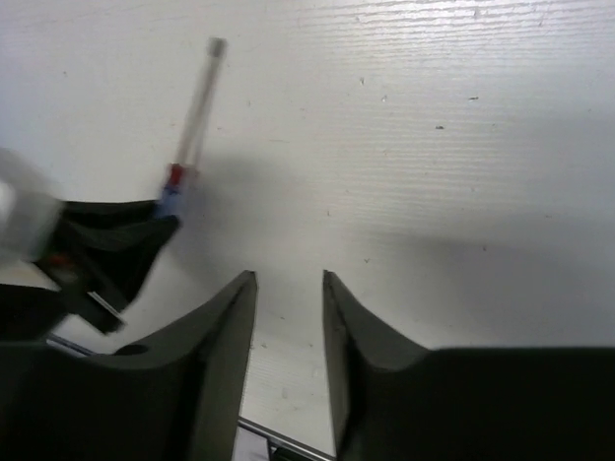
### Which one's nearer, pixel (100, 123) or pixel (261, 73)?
pixel (261, 73)

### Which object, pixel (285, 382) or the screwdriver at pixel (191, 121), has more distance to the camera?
pixel (285, 382)

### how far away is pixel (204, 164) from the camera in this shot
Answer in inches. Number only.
11.9

